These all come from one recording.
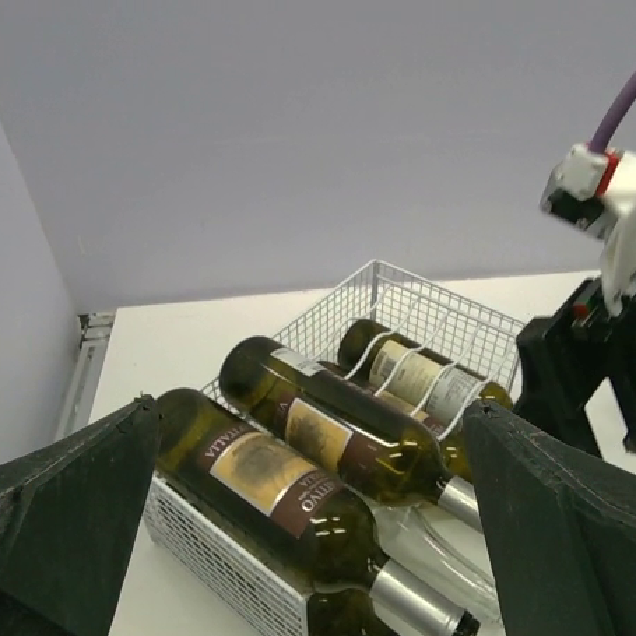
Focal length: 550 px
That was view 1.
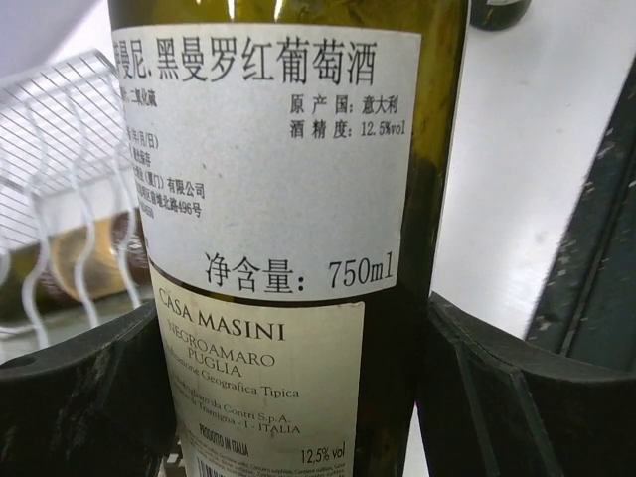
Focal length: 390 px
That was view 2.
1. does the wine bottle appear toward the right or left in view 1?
Right.
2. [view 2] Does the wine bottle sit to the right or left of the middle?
Left.
